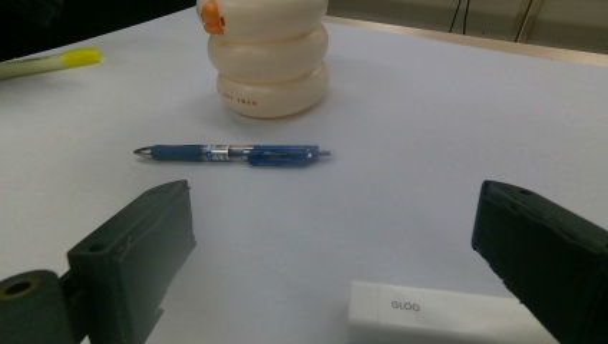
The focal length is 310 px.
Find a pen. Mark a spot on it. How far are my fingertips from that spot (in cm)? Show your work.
Where the fingertips would meet: pixel (328, 189), depth ≈ 11.2 cm
Pen: pixel (263, 155), depth ≈ 21.9 cm
Forward = object depth - fingertip depth = 21.9 - 11.2 = 10.7 cm
Right of the fingertips ≈ -3.7 cm
Down from the fingertips ≈ -1.8 cm
Distance = √(forward² + right² + down²) = √(10.7² + (-3.7)² + (-1.8)²) = 11.5 cm
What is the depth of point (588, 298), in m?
0.06
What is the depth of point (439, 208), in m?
0.18
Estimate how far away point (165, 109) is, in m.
0.29
